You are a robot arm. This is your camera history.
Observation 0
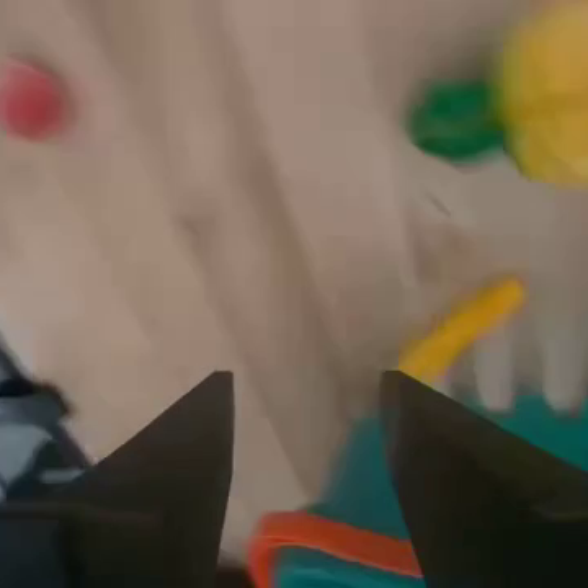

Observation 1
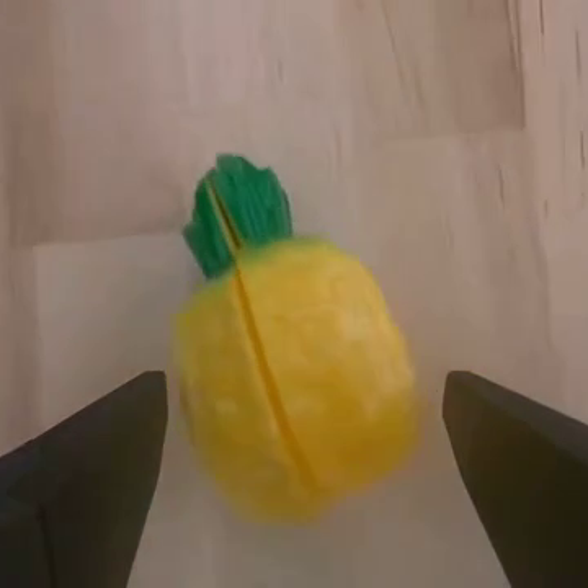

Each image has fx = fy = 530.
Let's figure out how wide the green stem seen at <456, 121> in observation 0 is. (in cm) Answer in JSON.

{"estimate_cm": 2.0}

